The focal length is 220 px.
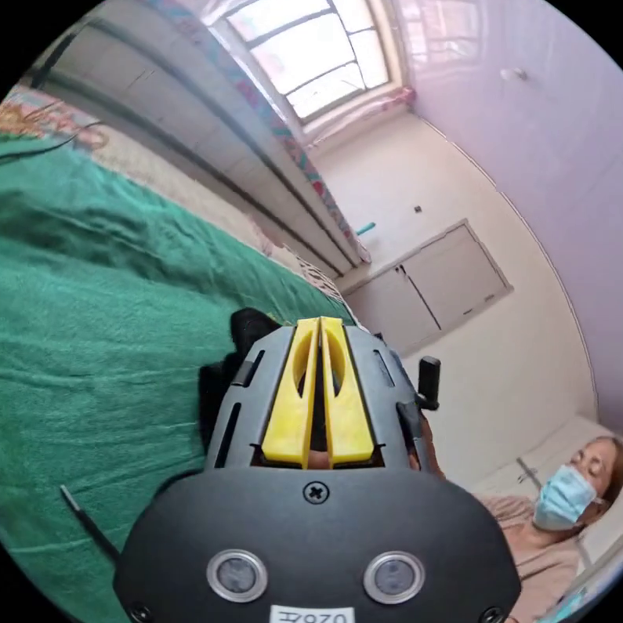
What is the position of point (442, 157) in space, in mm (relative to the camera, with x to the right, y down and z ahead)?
(2542, -3107, 3299)

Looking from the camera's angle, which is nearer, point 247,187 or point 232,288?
point 232,288

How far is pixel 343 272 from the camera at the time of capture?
3.792m

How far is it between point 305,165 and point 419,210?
277.6 cm

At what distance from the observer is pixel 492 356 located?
2.683m

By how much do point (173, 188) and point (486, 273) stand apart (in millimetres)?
3963

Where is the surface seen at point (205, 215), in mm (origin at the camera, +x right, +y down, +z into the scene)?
(-357, -325, 660)

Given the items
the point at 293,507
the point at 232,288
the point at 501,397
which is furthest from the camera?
the point at 501,397

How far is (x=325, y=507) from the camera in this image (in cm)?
4.1

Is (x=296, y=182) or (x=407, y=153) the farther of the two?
(x=407, y=153)

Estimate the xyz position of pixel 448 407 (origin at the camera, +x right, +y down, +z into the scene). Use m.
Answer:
(2.189, 1.527, 2.892)

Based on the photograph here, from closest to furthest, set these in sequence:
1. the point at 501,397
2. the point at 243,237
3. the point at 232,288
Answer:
the point at 232,288, the point at 243,237, the point at 501,397

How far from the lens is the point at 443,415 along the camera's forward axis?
290.0 cm

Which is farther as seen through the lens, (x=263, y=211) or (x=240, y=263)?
(x=263, y=211)

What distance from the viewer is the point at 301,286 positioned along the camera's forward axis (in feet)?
3.362

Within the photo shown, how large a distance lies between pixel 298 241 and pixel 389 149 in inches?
132.65

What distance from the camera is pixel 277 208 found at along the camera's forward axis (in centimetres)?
186.7

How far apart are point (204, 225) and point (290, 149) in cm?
119.1

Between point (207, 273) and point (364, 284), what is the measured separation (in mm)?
3395

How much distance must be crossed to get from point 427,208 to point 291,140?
10.079 ft

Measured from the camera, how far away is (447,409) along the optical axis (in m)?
2.898

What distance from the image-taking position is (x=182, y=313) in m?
0.386

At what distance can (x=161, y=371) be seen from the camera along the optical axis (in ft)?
0.915
